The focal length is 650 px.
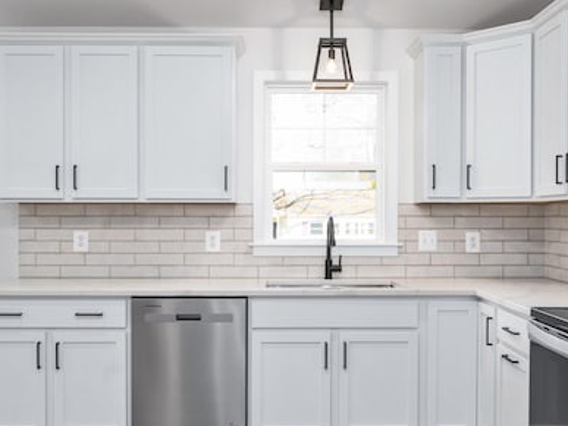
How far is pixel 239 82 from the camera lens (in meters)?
3.97

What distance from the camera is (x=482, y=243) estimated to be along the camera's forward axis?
3978mm

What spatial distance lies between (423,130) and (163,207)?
1.61 meters

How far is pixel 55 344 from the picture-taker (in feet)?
11.0

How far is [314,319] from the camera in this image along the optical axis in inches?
133

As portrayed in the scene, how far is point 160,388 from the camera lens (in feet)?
11.0

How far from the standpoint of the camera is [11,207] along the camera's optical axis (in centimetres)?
398

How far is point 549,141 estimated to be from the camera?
3.20 m

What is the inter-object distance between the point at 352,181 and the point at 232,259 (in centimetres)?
90

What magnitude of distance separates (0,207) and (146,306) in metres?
1.31

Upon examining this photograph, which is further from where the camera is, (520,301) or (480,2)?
(480,2)

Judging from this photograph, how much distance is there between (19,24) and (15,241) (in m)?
1.32

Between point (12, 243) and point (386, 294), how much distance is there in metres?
2.29

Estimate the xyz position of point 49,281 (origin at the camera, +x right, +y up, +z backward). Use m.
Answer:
(-1.37, -0.40, -3.80)

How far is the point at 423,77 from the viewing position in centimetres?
370

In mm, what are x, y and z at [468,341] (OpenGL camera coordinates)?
(961, -667, -3354)

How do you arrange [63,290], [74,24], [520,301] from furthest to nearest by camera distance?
1. [74,24]
2. [63,290]
3. [520,301]

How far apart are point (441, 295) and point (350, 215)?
2.99ft

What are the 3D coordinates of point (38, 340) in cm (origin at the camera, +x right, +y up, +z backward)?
(-126, -66, -336)

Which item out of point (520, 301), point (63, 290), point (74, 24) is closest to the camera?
point (520, 301)

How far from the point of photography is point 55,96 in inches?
143

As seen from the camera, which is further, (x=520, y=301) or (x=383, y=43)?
(x=383, y=43)
